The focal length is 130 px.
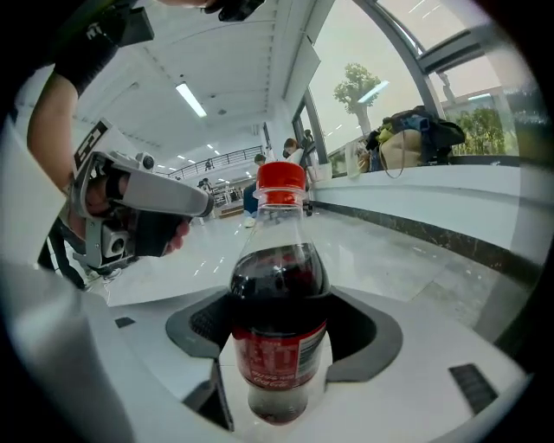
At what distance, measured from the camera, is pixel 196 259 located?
0.937m

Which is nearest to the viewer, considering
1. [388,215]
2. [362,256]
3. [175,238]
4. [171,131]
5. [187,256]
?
[175,238]

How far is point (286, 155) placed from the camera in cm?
216.6

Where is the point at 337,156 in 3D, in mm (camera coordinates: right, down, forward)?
(836, -944, 1658)

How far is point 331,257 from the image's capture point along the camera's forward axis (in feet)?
2.004

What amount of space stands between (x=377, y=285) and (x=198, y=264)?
104.9cm

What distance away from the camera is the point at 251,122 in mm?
3233

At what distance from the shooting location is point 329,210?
1546 millimetres

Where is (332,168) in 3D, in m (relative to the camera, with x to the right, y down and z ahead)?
(0.817, -0.813, 1.803)

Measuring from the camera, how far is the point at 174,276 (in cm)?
70.4

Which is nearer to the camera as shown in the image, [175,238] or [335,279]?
[175,238]

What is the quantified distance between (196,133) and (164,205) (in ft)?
14.447

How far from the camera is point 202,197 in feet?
0.336

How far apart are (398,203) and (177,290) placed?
1.338 metres

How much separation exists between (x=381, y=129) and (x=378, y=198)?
448mm

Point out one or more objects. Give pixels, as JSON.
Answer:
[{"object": "soda bottle", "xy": [279, 320]}]

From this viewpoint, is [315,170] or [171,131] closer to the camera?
[315,170]

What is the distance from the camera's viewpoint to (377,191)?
2.427 ft
